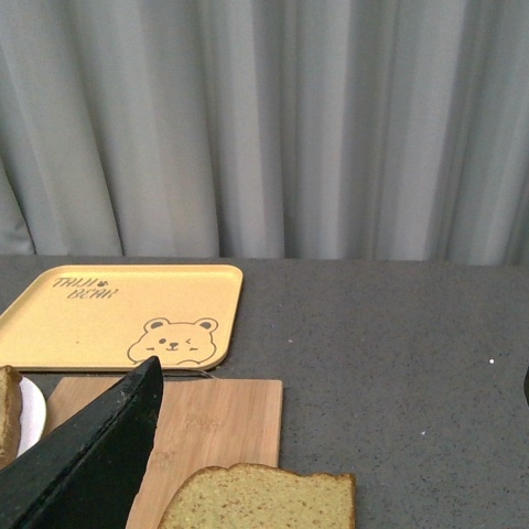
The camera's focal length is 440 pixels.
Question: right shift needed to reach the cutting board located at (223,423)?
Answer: No

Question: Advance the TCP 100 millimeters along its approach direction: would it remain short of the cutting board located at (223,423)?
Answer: Yes

